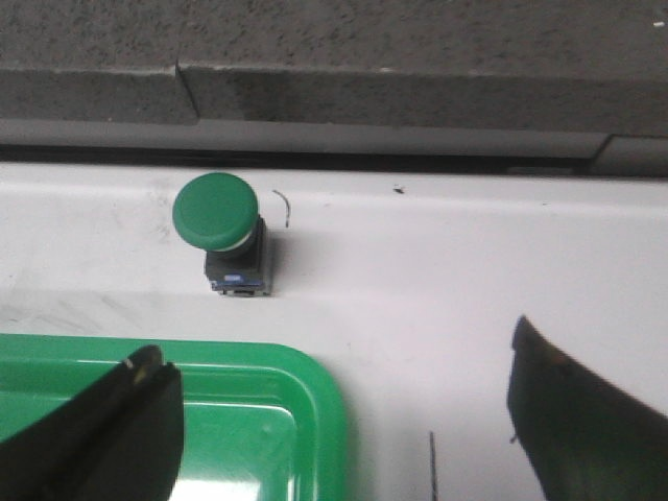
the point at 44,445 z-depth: 8cm
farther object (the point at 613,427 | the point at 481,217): the point at 481,217
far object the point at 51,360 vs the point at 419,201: the point at 419,201
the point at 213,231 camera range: 22cm
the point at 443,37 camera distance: 24cm
